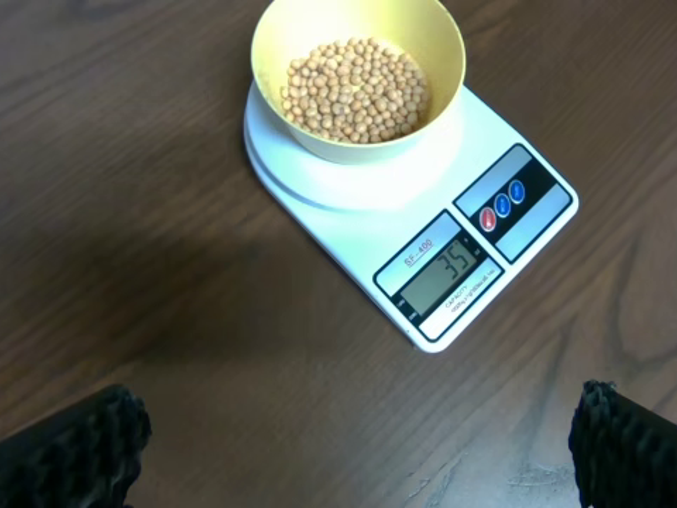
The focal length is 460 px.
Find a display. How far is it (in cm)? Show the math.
Location: (449, 267)
Edge pixels: (411, 305), (467, 249)
Apparent size = sqrt((467 - 411)**2 + (305 - 249)**2) = 79 px
Physical size ~ 5.1 cm
Distance from the camera = focal length * physical size / apparent size = 460 * 5.1 / 79 = 29.7 cm
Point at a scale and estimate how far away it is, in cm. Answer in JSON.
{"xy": [433, 220], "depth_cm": 29.1}
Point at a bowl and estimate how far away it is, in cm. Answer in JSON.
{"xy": [301, 23], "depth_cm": 27.5}
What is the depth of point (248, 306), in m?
0.29
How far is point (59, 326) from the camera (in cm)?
28.2
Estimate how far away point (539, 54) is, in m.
0.36
